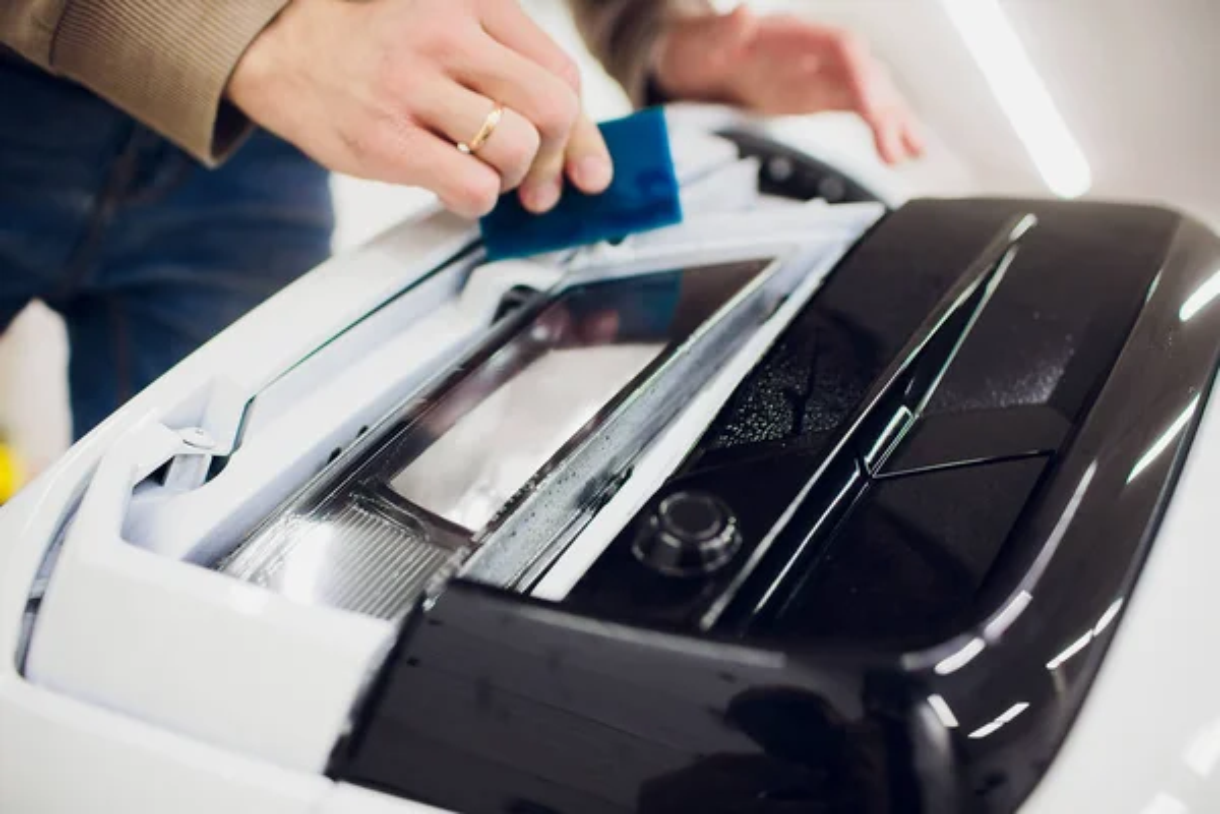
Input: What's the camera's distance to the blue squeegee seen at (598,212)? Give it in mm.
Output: Around 778 millimetres.
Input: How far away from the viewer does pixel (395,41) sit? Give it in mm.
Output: Pixel (395,41) sits about 721 millimetres away.
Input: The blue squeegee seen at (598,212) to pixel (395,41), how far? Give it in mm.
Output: Looks like 131 millimetres.
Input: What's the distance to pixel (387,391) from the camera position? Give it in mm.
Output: That's 701 millimetres.
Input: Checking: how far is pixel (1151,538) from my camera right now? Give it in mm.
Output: 591 millimetres from the camera.
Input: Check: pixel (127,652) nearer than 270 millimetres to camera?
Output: No.
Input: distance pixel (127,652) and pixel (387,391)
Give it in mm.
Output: 175 millimetres or so.
